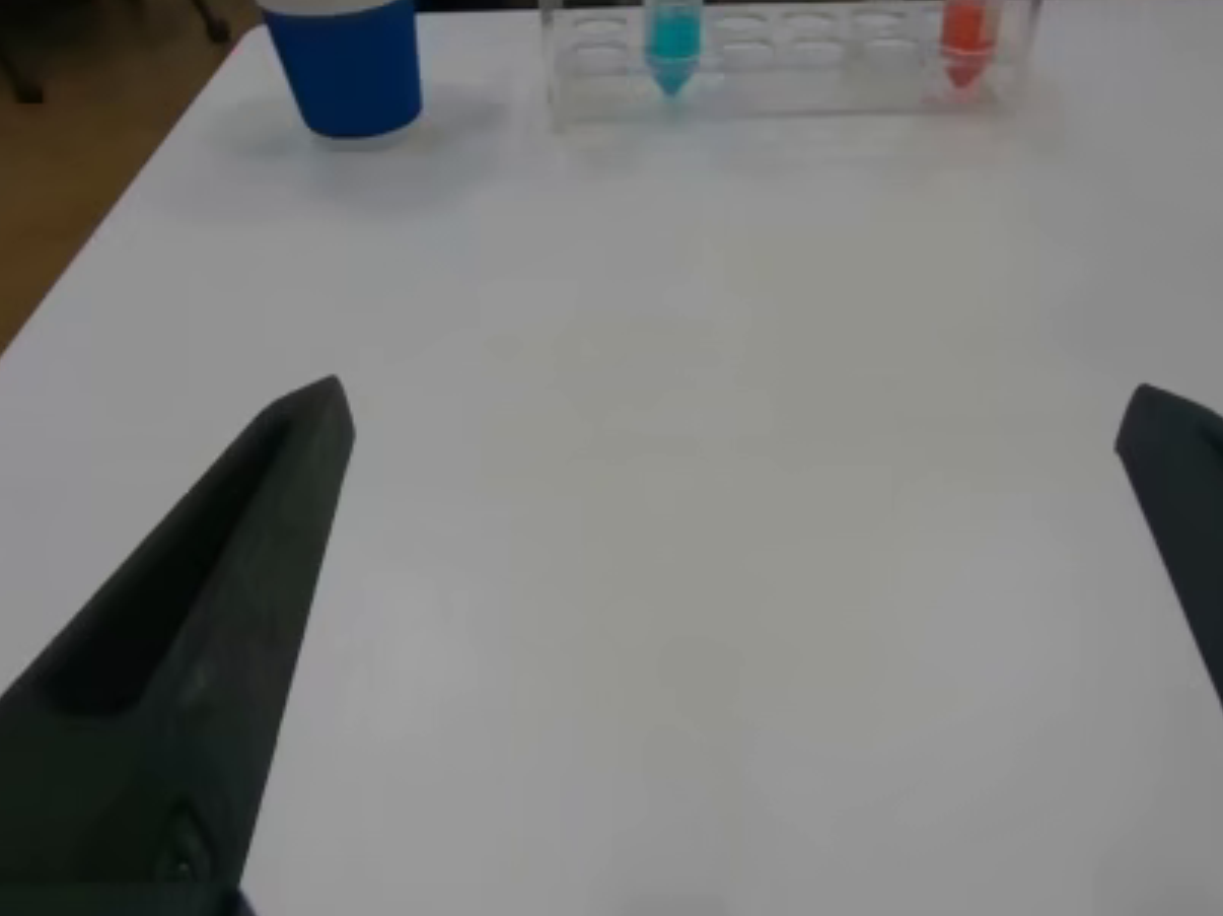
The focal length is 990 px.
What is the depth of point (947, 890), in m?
0.223
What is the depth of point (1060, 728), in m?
0.251
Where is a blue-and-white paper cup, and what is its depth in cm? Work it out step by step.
Location: (354, 31)
Edges: (270, 29), (413, 20)
Apparent size = sqrt((413 - 270)^2 + (29 - 20)^2) = 143 px
Real size: about 6.3 cm
Depth = focal length * real size / apparent size = 990 * 6.3 / 143 = 43.6 cm
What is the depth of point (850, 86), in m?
0.509
